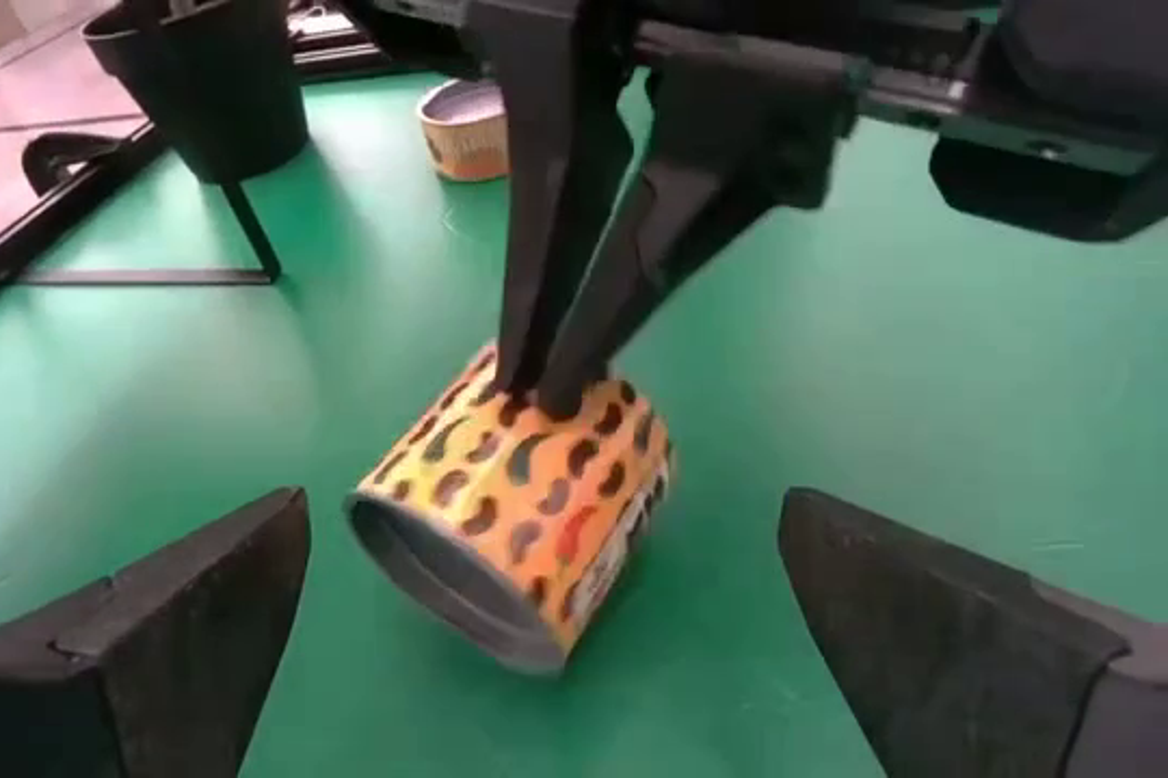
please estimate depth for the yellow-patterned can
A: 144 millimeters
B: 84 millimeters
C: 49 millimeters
A: 144 millimeters
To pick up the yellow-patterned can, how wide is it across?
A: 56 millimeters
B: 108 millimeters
A: 56 millimeters
